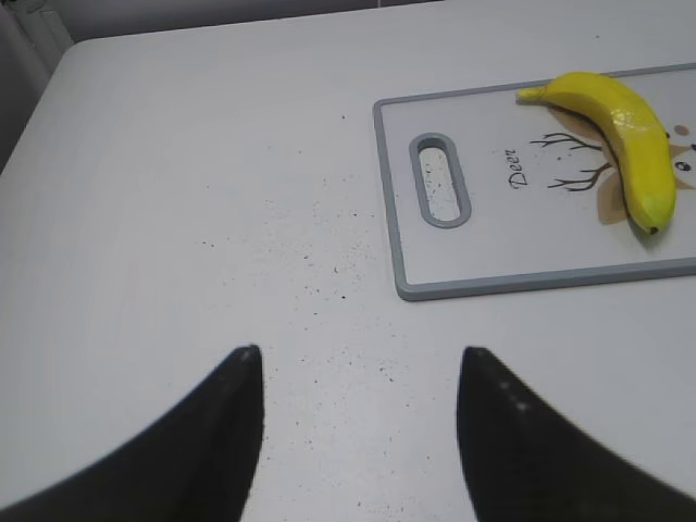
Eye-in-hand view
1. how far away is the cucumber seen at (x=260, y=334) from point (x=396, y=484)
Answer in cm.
No cucumber in view.
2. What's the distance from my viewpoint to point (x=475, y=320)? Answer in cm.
37.3
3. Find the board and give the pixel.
(x=510, y=284)
